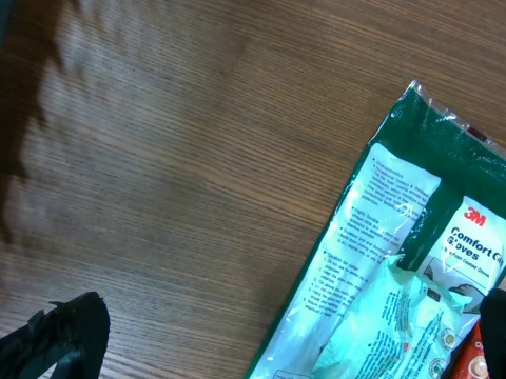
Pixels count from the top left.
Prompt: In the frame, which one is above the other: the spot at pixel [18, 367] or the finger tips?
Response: the finger tips

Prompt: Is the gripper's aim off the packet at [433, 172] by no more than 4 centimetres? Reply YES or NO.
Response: NO

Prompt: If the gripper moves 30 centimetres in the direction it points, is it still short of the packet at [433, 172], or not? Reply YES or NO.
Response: NO

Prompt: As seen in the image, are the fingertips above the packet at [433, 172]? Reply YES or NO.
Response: NO

